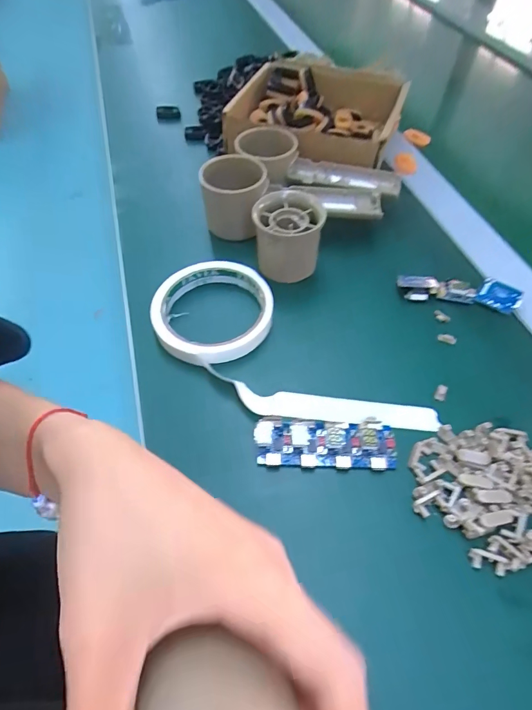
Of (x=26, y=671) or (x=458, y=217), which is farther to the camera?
(x=458, y=217)

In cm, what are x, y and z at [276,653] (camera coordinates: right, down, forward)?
(0.3, 9.4, 12.8)

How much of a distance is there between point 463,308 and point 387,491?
16.7cm

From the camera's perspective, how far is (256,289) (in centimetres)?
33.1

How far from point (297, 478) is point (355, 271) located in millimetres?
183

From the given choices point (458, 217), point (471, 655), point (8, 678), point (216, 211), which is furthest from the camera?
point (458, 217)

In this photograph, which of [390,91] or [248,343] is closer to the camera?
[248,343]

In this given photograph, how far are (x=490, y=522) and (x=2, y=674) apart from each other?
314 millimetres

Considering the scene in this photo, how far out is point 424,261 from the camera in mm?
341

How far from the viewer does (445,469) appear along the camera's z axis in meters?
0.247

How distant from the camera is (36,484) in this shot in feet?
0.679

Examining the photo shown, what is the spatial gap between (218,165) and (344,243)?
133mm

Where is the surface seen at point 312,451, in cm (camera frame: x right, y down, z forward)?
(2.9, 6.1, 25.5)

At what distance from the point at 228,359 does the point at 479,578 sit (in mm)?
200

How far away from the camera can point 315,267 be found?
342 mm

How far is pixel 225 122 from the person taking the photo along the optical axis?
0.410 metres

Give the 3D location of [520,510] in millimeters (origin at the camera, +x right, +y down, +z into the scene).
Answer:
(145, 88, 229)

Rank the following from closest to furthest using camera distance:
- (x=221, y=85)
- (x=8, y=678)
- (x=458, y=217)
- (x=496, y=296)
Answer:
(x=8, y=678) < (x=496, y=296) < (x=458, y=217) < (x=221, y=85)

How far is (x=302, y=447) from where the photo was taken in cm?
25.5

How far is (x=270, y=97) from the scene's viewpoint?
1.496ft

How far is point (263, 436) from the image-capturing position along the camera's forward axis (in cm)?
25.8

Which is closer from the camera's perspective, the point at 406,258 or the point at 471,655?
the point at 471,655

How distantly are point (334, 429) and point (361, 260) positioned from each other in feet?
0.527
